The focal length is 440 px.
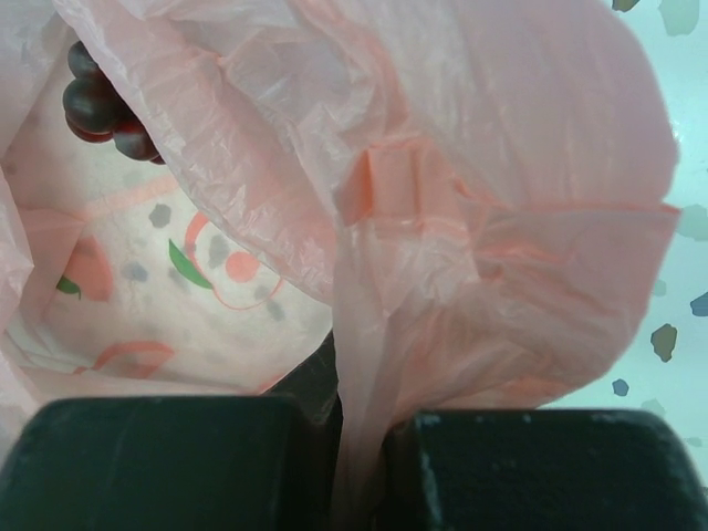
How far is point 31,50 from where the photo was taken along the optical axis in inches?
8.34

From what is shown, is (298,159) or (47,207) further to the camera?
(47,207)

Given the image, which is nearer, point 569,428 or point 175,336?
point 569,428

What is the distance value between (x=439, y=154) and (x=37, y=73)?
21.2 cm

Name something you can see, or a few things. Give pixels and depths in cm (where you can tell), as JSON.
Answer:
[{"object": "grapes", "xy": [99, 105], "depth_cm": 16.4}, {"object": "plastic bag", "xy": [499, 166]}]

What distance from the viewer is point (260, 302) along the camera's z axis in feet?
0.81

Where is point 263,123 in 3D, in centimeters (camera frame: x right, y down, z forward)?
(-3.2, -4.8, 14.1)

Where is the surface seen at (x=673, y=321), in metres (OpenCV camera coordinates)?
(0.148, 0.023, 0.205)

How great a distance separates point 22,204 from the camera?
0.866 ft

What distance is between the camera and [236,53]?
5.50 inches

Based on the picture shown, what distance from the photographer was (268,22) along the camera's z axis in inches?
5.63

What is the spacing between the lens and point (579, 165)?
0.16 metres

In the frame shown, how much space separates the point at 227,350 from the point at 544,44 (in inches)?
8.78

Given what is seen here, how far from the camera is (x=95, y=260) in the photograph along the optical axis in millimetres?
264

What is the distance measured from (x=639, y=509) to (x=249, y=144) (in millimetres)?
135

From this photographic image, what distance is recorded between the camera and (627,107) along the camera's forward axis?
0.545 ft

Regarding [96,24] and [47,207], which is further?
[47,207]

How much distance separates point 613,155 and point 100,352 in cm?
31.0
